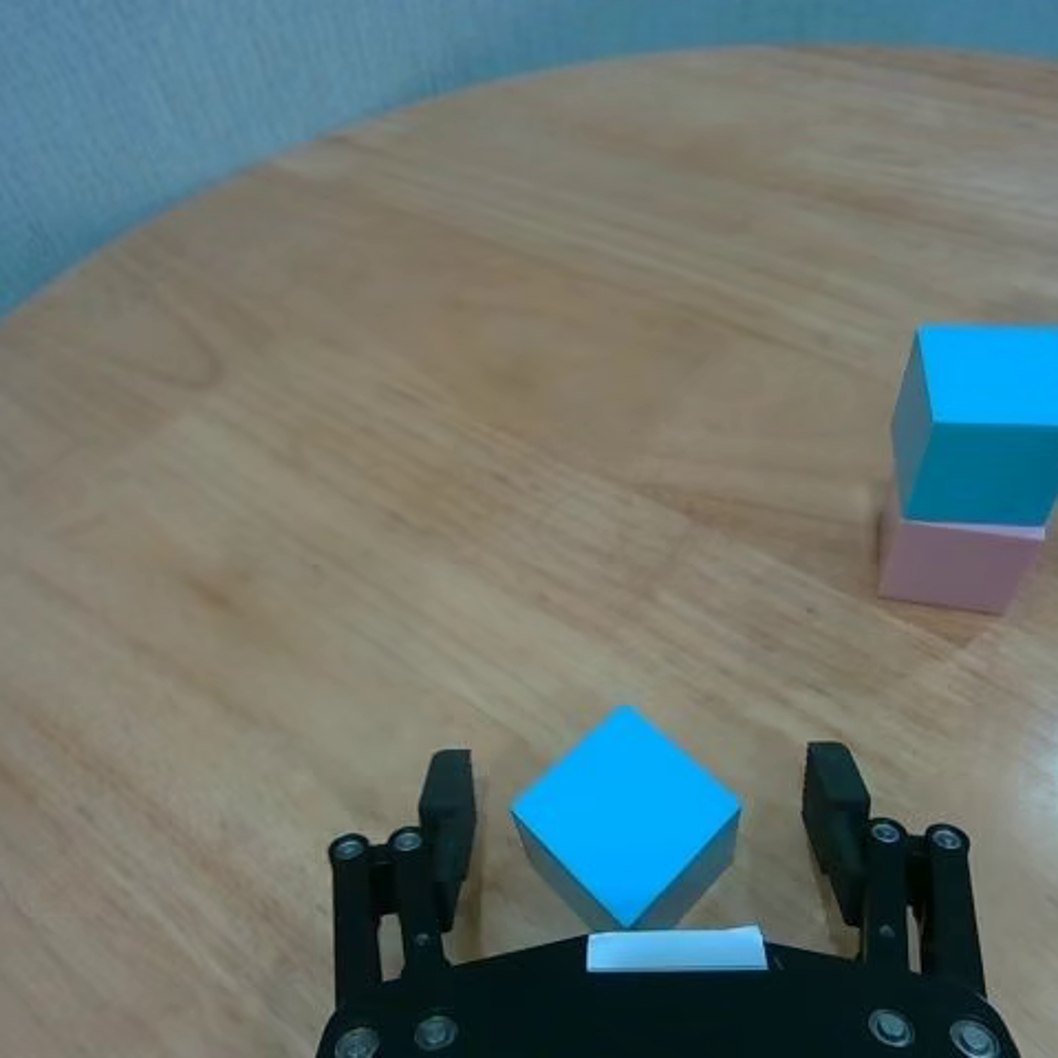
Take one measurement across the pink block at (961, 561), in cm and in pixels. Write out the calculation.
Actual size ≈ 3.2 cm
Edge pixels: (880, 540), (1023, 577)
Size in pixels = sqrt((1023 - 880)^2 + (577 - 540)^2) = 148 px
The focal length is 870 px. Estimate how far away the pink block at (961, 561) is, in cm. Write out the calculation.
Depth = focal length * actual size / size in pixels = 870 * 3.2 / 148 = 18.8 cm
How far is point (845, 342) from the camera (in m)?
0.273
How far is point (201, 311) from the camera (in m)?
0.315
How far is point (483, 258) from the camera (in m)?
0.320
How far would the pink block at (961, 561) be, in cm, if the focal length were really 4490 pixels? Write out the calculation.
Depth = focal length * actual size / size in pixels = 4490 * 3.2 / 148 = 97.1 cm
